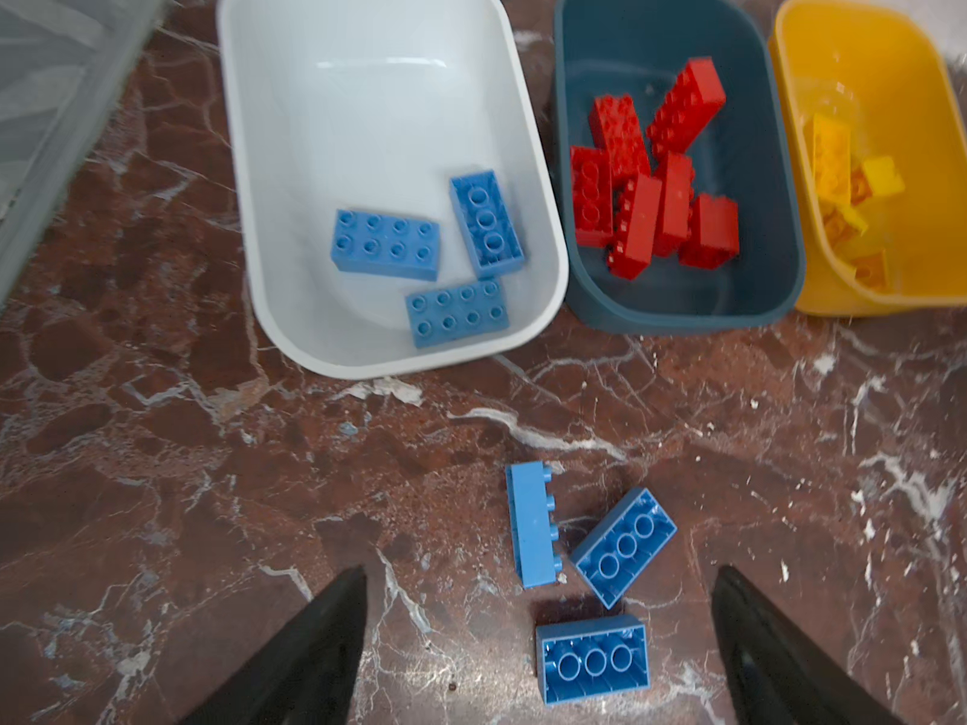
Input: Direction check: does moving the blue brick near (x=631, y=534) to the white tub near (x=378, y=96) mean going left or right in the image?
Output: left
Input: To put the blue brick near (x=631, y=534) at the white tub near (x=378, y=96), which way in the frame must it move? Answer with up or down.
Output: up
